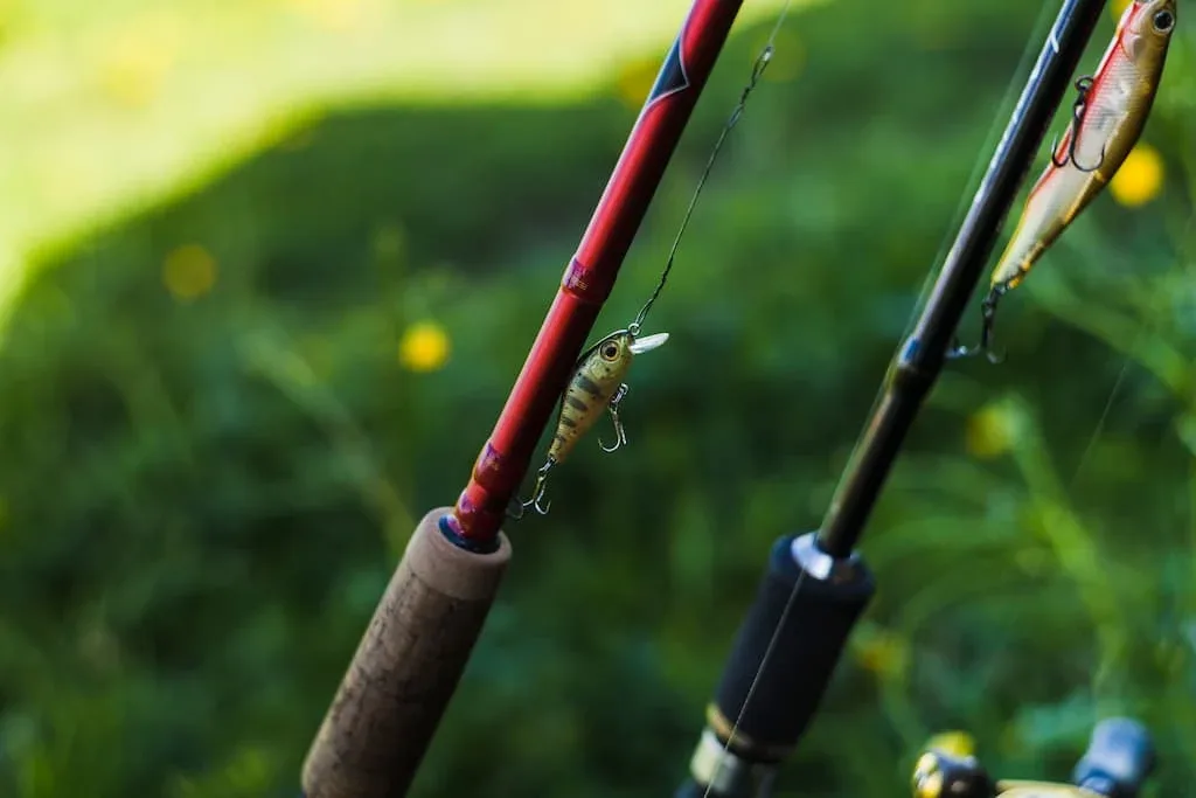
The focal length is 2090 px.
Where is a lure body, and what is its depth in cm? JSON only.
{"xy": [597, 387], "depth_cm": 52.2}
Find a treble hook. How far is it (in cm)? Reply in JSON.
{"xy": [1076, 130], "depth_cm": 52.3}
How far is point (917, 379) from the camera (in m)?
0.56
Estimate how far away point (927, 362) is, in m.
0.56
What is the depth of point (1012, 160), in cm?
53.1
